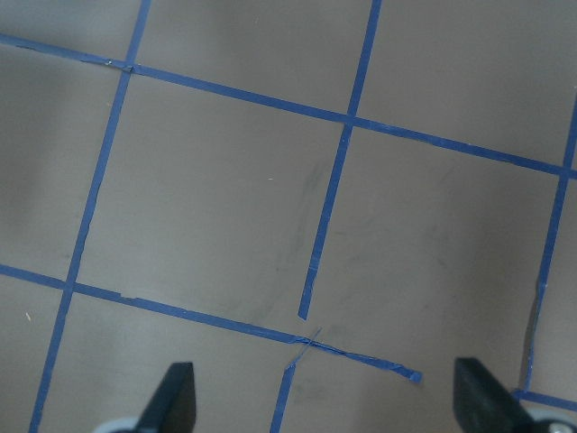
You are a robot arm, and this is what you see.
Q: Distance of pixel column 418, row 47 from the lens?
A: It's roughly 44.6 centimeters from the lens.
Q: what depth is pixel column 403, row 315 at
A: Depth: 43.8 centimeters.
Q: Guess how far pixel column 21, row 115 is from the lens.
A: That's 44.2 centimeters.
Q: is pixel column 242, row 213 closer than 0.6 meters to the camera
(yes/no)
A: Yes
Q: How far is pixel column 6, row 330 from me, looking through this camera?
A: Pixel column 6, row 330 sits about 43.5 centimeters away.
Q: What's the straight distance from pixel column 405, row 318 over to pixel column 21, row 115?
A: roughly 45.9 centimeters
